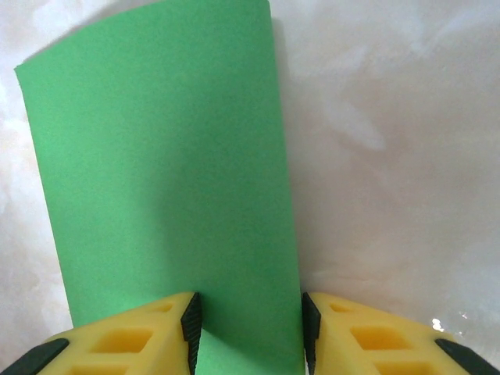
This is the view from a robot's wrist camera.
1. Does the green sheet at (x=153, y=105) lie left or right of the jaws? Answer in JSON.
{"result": "left"}
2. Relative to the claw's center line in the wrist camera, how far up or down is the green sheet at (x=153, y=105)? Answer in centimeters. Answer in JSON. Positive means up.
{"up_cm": 5.5}
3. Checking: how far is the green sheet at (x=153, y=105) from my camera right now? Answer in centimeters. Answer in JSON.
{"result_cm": 9.3}
